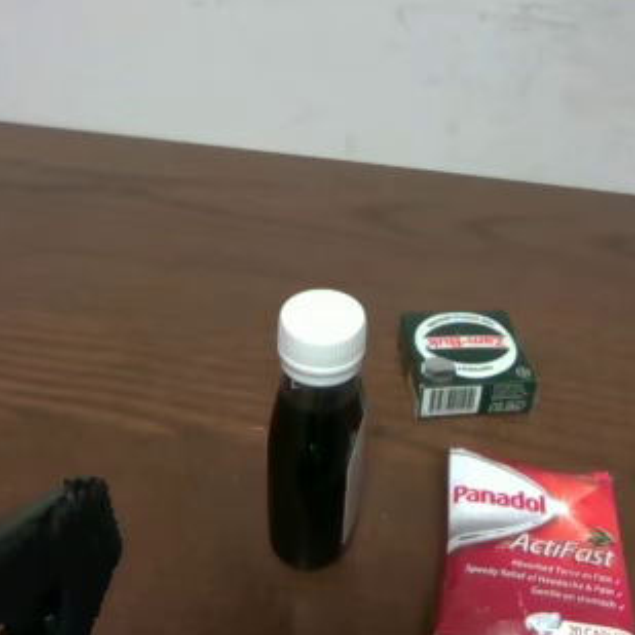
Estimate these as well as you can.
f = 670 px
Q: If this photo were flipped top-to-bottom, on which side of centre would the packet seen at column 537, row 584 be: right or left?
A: right
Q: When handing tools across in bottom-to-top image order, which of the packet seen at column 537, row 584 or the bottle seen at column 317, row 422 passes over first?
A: the packet
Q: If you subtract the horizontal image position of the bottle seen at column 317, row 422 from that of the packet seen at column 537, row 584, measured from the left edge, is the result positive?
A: yes
